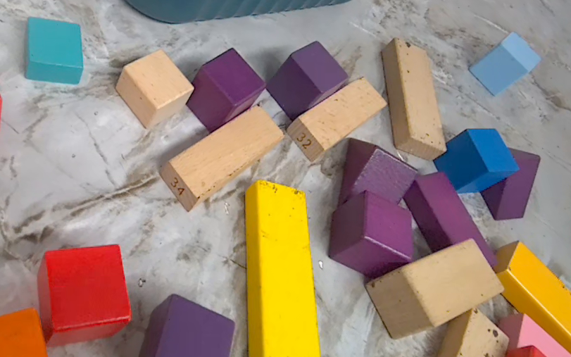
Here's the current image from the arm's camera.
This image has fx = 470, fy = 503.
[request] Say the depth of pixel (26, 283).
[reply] ~17.7 cm
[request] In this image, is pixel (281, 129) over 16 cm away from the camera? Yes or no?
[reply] yes
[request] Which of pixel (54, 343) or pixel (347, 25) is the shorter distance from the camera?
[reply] pixel (54, 343)
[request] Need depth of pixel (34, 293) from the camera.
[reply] ~17.8 cm
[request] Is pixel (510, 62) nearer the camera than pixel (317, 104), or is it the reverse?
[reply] pixel (317, 104)
